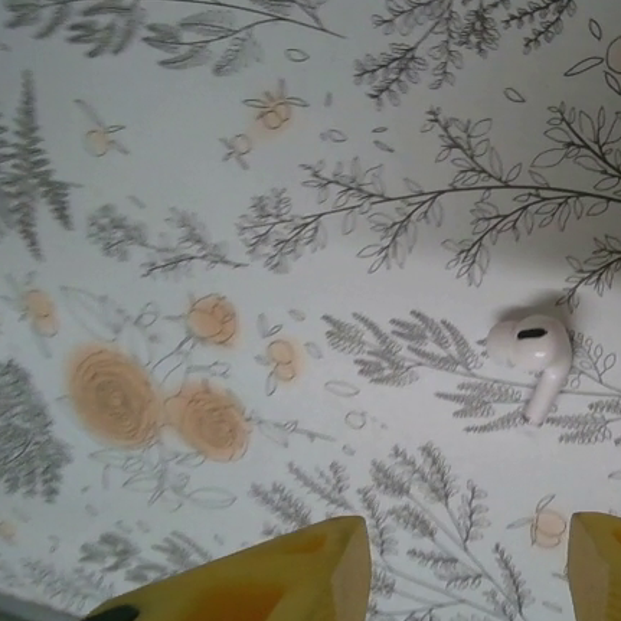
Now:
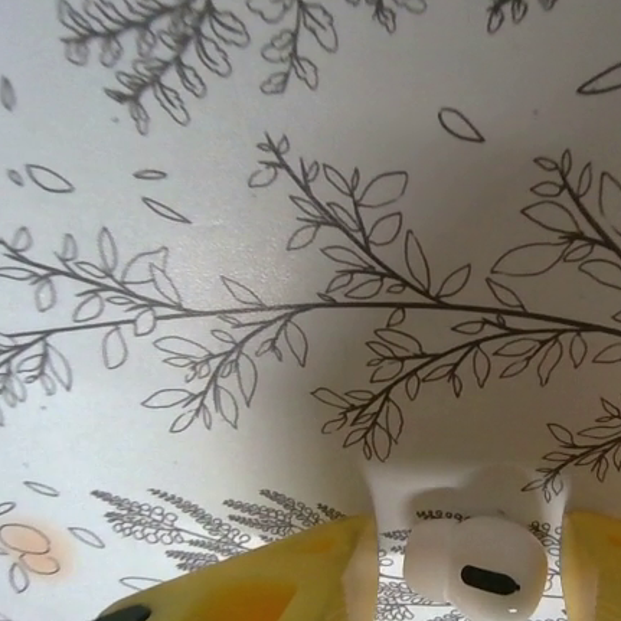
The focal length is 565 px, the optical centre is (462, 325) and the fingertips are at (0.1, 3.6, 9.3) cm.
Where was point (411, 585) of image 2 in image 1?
[492, 385]
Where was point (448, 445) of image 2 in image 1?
[513, 274]
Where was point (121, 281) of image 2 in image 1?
[358, 184]
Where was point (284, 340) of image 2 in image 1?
[431, 212]
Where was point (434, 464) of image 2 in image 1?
[506, 287]
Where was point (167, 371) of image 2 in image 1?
[372, 234]
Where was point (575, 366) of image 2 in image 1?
[578, 218]
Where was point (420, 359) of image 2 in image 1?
[497, 218]
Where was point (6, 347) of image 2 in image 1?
[299, 225]
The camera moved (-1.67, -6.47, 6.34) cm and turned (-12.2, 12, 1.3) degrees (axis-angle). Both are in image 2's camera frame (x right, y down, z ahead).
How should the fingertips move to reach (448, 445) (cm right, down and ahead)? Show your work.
Match in image 1: (513, 274)
Lens distortion: small
Corrected for the turn = (513, 274) rotated by (12.2, -12, -1.3) degrees = (391, 148)
Disparity in y = 148 - 445 = -297 px
Pixels from centre = 148 - 325 = -177 px
Depth = (focal length * move down - pixels from centre * move ahead) / disparity = (565 * (-6.47) - (-177) * 6.34) / (-297) = (-3655.55 - (-1122.18)) / (-297) = -2533.37 / (-297) = 8.5 cm
Right of the camera = (x - centre x) * depth / focal length = (448 - 462) * 8.5 / 565 = -0.2 cm
Down from the camera = (y - centre y) * depth / focal length = (445 - 325) * 8.5 / 565 = 1.8 cm
Offset = (right, down, depth) - fingertips = (-0.2, 1.8, 8.5) - (0.1, 3.6, 9.3) = (-0.3, -1.8, -0.8) cm
Would closing now pinch that exact spot? no
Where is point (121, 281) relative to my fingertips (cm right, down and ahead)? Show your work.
Match in image 1: (358, 184)
Lens distortion: small
Corrected for the turn = (358, 184) rotated by (12.2, -12, -1.3) degrees = (208, 36)
Disparity in y = 36 - 281 = -245 px
Pixels from centre = 36 - 325 = -289 px
Depth = (focal length * move down - pixels from centre * move ahead) / disparity = (565 * (-6.47) - (-289) * 6.34) / (-245) = (-3655.55 - (-1832.26)) / (-245) = -1823.29 / (-245) = 7.4 cm
Right of the camera = (x - centre x) * depth / focal length = (121 - 462) * 7.4 / 565 = -4.5 cm
Down from the camera = (y - centre y) * depth / focal length = (281 - 325) * 7.4 / 565 = -0.6 cm
Offset = (right, down, depth) - fingertips = (-4.5, -0.6, 7.4) - (0.1, 3.6, 9.3) = (-4.6, -4.2, -1.9) cm
Would closing now pinch that exact spot? no
